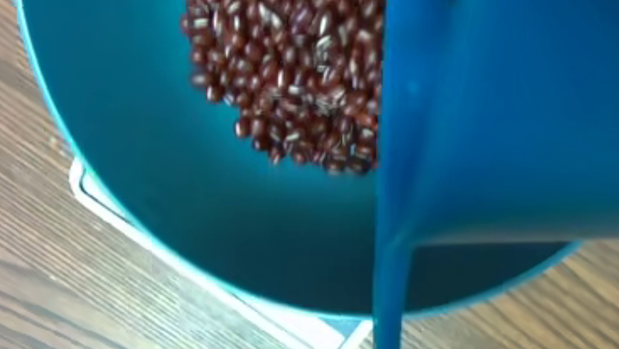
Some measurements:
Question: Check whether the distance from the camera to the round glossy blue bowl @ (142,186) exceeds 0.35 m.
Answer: No

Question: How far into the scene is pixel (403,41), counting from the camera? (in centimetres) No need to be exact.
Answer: Approximately 16 cm

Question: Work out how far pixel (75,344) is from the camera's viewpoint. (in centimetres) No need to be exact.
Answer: Approximately 31 cm

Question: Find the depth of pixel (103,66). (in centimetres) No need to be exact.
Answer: Approximately 17 cm

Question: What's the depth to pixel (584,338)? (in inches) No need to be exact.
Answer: Approximately 9 in

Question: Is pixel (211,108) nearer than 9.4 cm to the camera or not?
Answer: No

